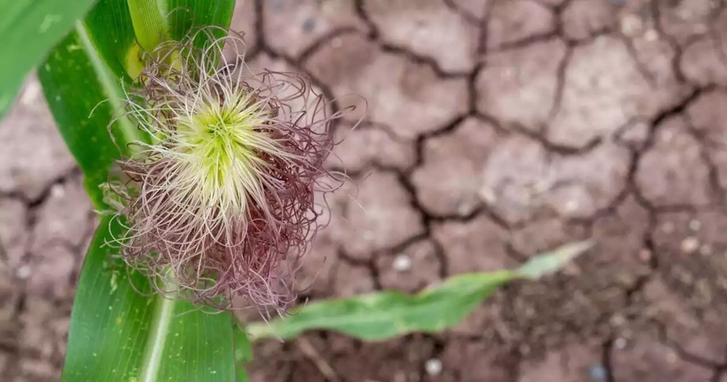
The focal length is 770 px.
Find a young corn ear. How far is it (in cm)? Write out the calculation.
Position in the image: (222, 175)
Opposite edges: (220, 306), (224, 38)
Apparent size = √((224 - 220)² + (306 - 38)²) = 268 px
True size ≈ 11.0 cm
Distance from the camera = focal length × true size / apparent size = 770 × 11.0 / 268 = 31.6 cm
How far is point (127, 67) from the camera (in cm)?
31.5
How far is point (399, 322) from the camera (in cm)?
43.8
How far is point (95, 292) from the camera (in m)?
0.332
